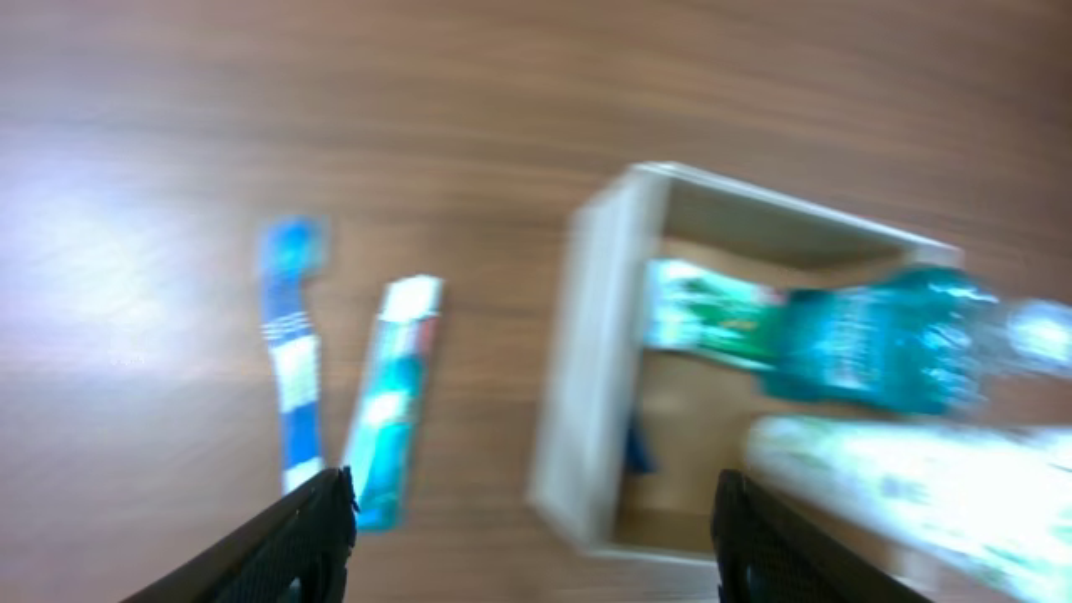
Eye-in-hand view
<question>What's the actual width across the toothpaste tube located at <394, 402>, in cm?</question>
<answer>approx. 3.6 centimeters</answer>
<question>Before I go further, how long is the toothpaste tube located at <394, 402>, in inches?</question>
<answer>approx. 6.0 inches</answer>
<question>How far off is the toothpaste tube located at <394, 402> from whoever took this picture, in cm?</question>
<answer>approx. 31.6 centimeters</answer>
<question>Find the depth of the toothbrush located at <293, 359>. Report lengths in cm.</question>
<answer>approx. 31.4 centimeters</answer>
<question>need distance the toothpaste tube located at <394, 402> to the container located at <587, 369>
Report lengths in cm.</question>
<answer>approx. 11.8 centimeters</answer>
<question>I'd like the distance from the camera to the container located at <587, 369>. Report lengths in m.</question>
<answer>approx. 0.276 meters</answer>
